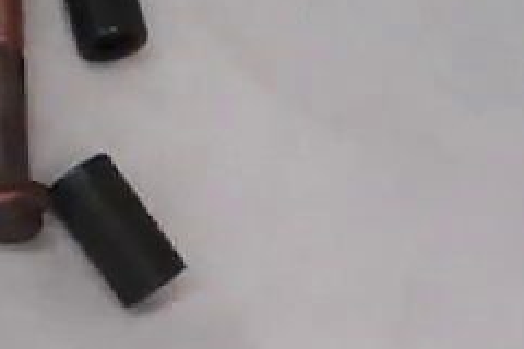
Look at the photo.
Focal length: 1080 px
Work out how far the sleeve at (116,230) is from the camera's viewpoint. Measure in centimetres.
25.7 centimetres
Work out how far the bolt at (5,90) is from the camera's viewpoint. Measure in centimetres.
26.2 centimetres
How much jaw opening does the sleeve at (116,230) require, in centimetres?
1.8 centimetres
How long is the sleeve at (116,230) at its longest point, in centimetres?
3.5 centimetres
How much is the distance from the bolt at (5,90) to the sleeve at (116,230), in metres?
0.044 metres
